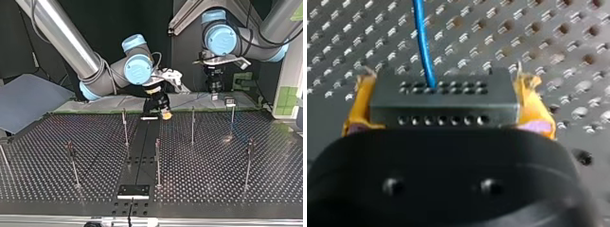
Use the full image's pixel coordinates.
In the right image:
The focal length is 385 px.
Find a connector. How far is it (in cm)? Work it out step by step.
Pixel: (443, 111)
Opposite edges: (372, 97), (516, 97)
Apparent size = 516 - 372 = 144 px
Actual size ≈ 4.3 cm
Distance from the camera = focal length * actual size / apparent size = 385 * 4.3 / 144 = 11.5 cm
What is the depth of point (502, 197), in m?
0.070
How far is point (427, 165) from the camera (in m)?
0.078
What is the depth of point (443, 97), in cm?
11.5
